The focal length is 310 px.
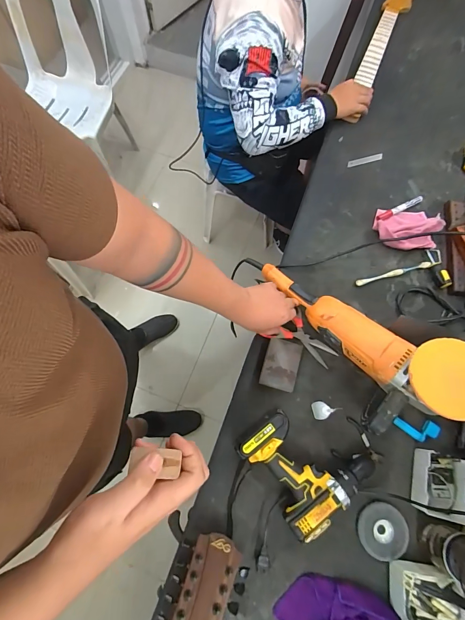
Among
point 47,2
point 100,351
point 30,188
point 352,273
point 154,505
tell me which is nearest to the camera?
point 30,188

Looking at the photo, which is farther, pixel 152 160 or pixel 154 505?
pixel 152 160

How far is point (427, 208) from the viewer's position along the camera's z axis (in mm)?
799

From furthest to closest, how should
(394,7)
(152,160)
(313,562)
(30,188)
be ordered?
1. (152,160)
2. (394,7)
3. (313,562)
4. (30,188)

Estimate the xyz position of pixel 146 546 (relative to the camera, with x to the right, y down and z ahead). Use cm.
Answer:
(-34.7, 95.7, 126.0)

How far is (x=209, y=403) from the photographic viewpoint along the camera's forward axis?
1366 millimetres

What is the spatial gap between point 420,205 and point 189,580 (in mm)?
942

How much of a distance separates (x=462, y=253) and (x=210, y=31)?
80.8cm

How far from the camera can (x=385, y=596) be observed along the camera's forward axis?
0.540m

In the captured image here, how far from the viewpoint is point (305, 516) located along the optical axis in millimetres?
543

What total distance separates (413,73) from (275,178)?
495 millimetres

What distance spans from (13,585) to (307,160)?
4.734ft

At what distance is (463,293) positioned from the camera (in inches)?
28.29

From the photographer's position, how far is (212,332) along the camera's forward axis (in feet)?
4.803

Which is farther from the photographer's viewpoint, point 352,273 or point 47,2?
point 47,2

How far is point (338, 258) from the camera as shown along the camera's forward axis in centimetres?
74.6

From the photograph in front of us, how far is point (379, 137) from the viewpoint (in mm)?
865

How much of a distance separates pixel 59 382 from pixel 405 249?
778 millimetres

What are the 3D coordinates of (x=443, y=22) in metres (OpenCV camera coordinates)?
(0.673, -0.917, 0.995)

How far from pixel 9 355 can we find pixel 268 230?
1455 millimetres

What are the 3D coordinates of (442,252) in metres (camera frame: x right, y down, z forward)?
(0.508, -0.138, 0.753)

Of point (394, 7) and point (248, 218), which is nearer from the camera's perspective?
point (394, 7)

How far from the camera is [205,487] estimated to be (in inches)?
23.82
